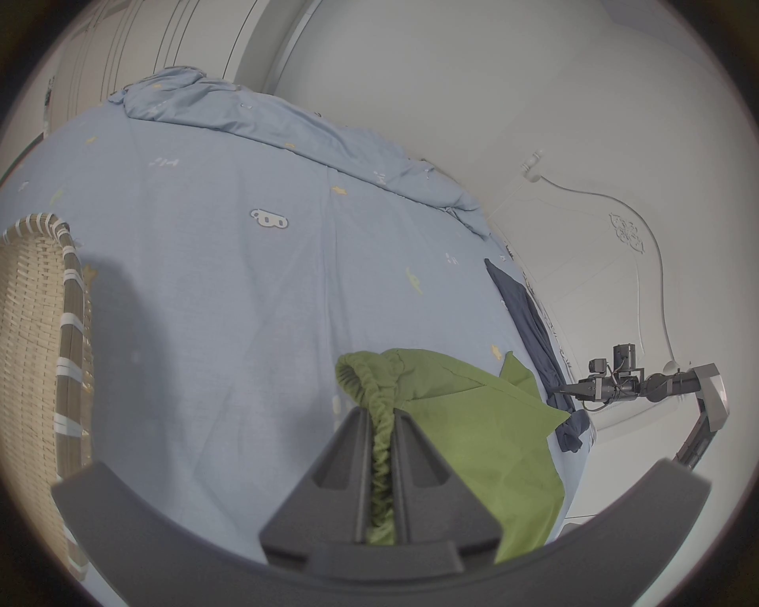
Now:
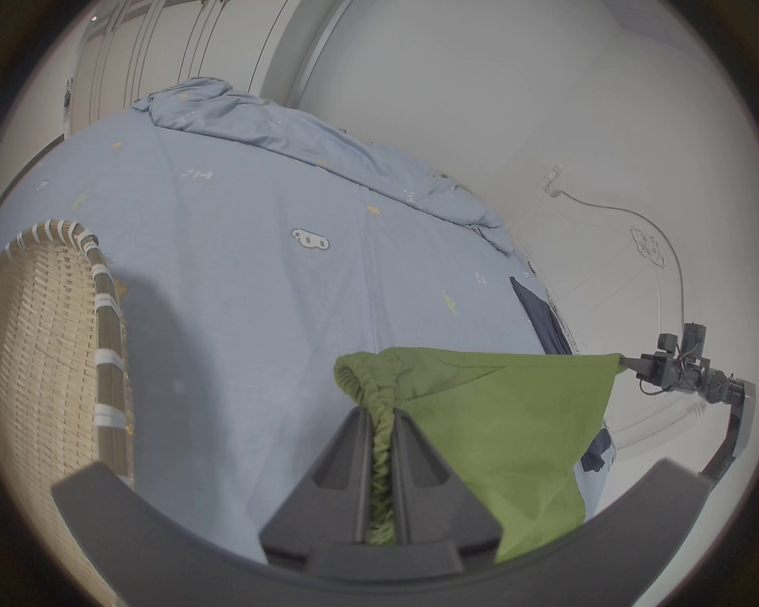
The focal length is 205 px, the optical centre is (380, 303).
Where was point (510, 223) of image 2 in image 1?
[488, 208]
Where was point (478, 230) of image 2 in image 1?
[453, 213]
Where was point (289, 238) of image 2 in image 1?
[248, 218]
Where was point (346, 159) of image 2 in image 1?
[315, 142]
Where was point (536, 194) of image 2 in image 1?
[515, 179]
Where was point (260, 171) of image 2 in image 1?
[225, 156]
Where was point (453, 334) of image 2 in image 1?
[414, 310]
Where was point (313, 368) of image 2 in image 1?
[261, 340]
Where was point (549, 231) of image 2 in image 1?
[527, 216]
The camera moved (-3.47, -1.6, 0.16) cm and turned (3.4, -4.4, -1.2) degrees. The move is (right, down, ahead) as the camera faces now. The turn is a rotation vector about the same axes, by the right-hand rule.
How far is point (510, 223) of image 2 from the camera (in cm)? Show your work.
In image 1: (488, 208)
Lens distortion: too large to triangulate
Depth by eye ≈ 113.0 cm
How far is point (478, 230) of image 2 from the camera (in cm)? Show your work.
In image 1: (453, 213)
Lens distortion: too large to triangulate
Depth by eye ≈ 74.3 cm
